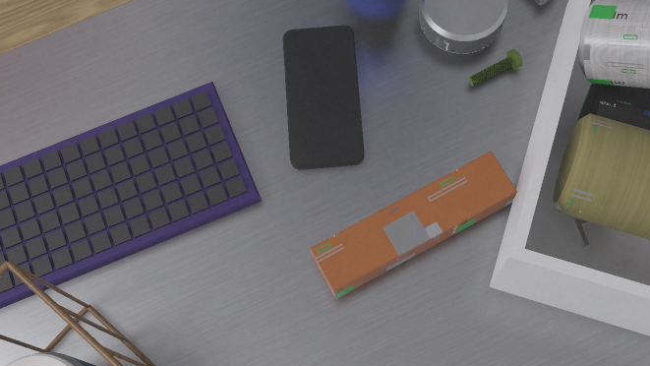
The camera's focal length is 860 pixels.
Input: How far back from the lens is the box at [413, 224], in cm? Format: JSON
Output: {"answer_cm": 76.3}
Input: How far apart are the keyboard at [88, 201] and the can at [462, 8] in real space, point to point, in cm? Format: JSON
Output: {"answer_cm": 39.9}
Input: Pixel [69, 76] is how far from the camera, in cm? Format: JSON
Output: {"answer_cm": 86.8}
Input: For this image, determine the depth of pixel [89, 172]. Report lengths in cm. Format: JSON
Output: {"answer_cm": 81.7}
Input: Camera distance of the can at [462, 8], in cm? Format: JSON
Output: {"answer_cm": 82.9}
